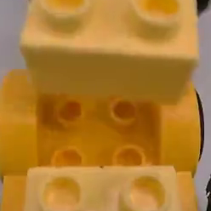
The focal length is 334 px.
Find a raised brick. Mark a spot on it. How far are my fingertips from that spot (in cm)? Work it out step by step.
Where the fingertips would meet: pixel (104, 206), depth ≈ 9.5 cm
Raised brick: pixel (110, 67), depth ≈ 6.4 cm
Forward = object depth − fingertip depth = 6.4 − 9.5 = -3.1 cm
Right of the fingertips ≈ 0.1 cm
Down from the fingertips ≈ -3.8 cm
Distance = √(forward² + right² + down²) = √((-3.1)² + 0.1² + (-3.8)²) = 4.9 cm
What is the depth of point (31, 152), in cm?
8.4
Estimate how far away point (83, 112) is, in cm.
9.1
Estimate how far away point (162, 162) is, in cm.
8.4
